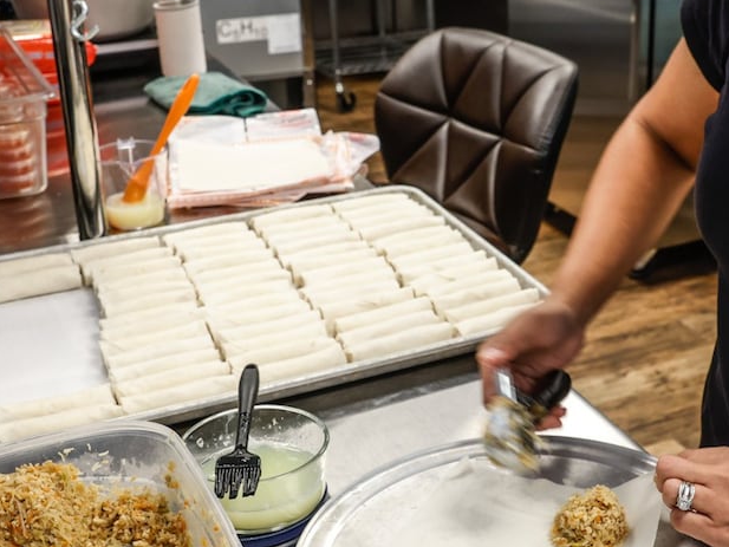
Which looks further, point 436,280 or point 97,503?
point 436,280

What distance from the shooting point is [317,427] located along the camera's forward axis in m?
1.15

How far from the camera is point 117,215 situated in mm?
1857

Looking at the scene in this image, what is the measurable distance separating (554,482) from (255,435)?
0.98ft

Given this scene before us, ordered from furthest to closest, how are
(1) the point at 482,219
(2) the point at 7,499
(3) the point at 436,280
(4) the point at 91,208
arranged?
(1) the point at 482,219 → (4) the point at 91,208 → (3) the point at 436,280 → (2) the point at 7,499

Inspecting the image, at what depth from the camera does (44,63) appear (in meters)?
2.34

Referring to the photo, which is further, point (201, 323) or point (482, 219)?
point (482, 219)

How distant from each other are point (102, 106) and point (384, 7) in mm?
3806

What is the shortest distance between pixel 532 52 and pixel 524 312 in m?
1.18

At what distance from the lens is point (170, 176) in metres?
1.91

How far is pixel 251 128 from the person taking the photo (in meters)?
2.07

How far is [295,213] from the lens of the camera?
171cm

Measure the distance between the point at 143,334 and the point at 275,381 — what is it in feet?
0.69

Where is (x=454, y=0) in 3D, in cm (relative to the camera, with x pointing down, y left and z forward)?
(-127, -42, 549)

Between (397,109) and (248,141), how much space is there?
578mm

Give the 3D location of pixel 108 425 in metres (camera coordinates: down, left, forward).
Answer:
(0.14, 0.22, 1.12)

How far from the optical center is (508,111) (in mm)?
2304

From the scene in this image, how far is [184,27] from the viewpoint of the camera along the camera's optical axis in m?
2.43

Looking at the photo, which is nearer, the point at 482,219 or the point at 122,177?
the point at 122,177

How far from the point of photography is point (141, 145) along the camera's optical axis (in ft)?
6.73

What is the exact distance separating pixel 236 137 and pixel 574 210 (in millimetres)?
2250

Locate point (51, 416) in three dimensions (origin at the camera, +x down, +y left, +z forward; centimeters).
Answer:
(15, 31, 129)

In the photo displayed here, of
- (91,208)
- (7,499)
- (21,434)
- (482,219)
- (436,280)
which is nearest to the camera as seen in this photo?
(7,499)
